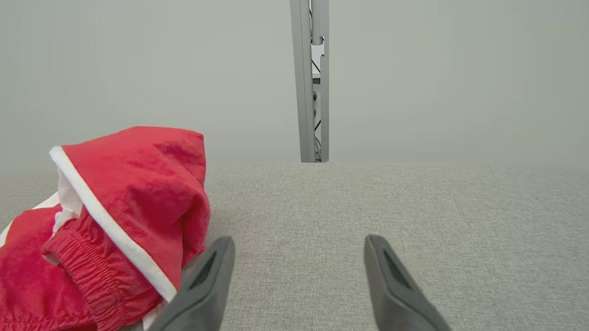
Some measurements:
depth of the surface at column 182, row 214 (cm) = 22.3
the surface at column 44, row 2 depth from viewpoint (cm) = 69.6
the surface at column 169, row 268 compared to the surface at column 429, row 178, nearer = surface at column 169, row 268
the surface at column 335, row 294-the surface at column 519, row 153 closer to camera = surface at column 335, row 294
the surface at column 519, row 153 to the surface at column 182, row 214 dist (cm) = 74.3
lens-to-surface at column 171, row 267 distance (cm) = 19.8
